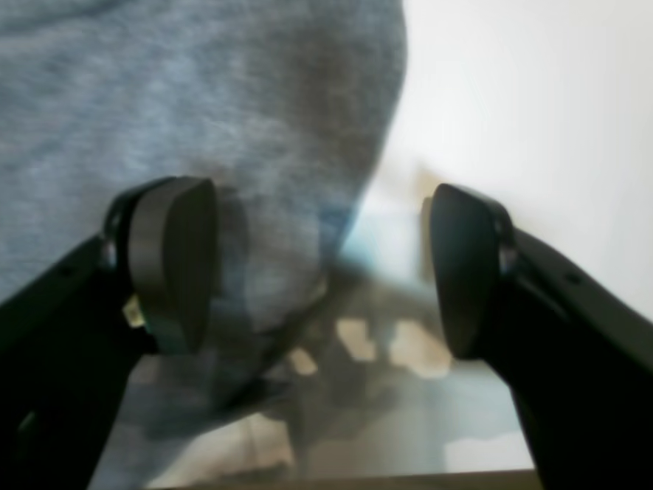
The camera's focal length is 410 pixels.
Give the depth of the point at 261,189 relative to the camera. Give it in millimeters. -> 133
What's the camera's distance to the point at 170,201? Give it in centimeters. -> 8.0
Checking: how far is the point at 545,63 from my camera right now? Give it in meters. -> 0.132
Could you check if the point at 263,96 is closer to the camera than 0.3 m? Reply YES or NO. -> YES
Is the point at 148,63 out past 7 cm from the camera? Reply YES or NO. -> YES
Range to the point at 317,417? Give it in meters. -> 0.169
